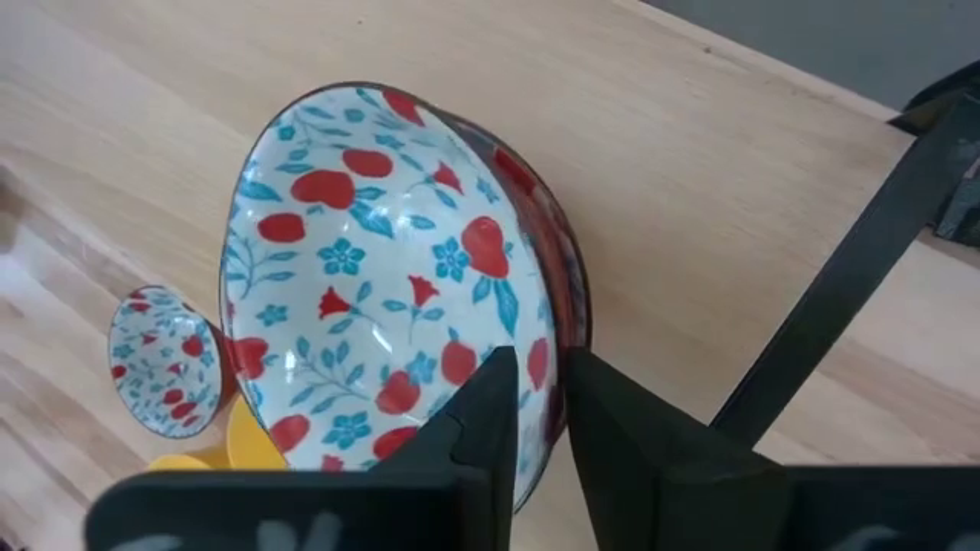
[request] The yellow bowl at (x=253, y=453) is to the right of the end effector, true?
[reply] no
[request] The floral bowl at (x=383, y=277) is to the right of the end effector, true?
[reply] no
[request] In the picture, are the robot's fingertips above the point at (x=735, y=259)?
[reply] no
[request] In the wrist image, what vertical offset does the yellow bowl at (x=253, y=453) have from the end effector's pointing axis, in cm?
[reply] down: 21.0 cm
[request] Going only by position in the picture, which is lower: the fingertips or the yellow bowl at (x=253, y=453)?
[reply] the yellow bowl at (x=253, y=453)
